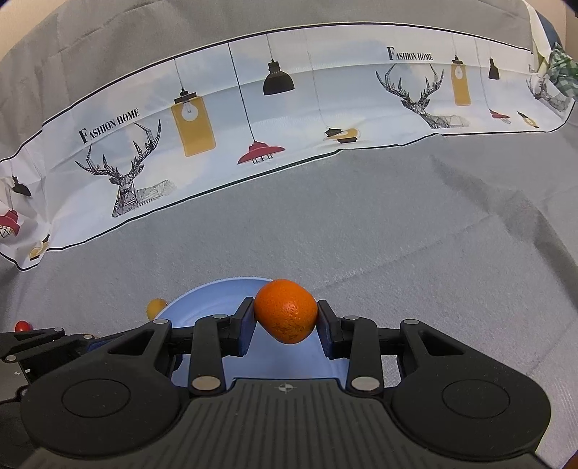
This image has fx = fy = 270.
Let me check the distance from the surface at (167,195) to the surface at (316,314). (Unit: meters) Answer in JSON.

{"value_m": 0.351}

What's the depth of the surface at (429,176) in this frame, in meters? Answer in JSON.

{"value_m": 0.341}

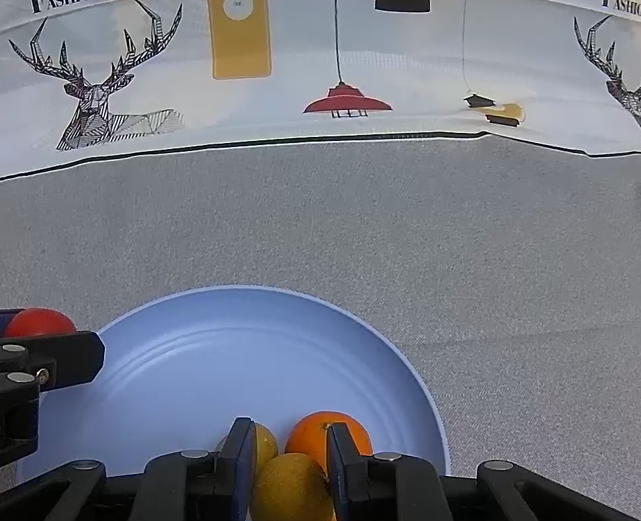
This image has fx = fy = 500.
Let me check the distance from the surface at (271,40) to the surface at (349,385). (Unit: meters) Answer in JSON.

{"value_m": 0.377}

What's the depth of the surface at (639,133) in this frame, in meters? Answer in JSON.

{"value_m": 0.470}

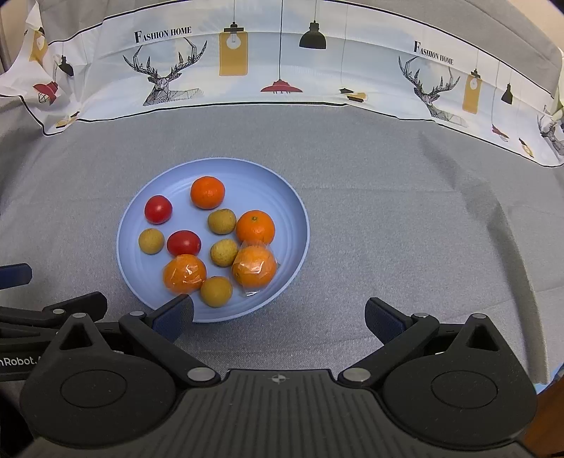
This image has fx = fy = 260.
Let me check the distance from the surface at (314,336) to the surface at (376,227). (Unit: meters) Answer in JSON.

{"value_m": 0.149}

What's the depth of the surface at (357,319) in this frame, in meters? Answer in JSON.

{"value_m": 0.233}

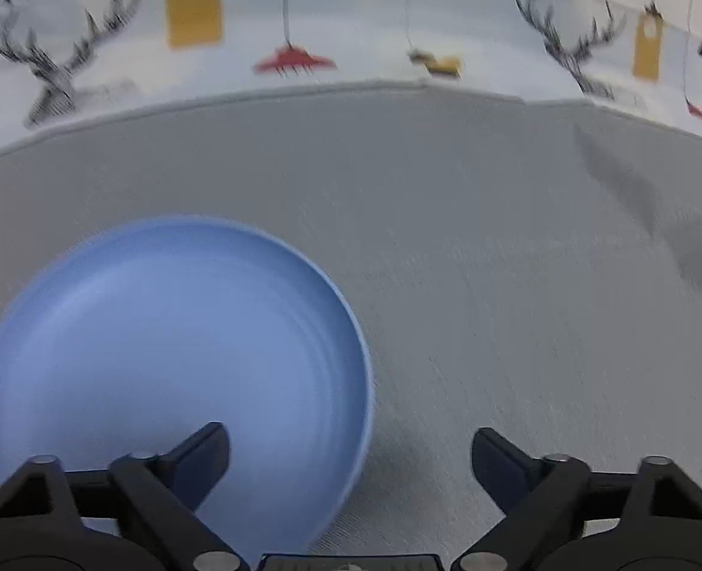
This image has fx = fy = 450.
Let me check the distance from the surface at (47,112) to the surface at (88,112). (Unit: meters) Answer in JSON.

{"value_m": 0.059}

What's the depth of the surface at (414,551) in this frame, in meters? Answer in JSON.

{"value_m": 0.164}

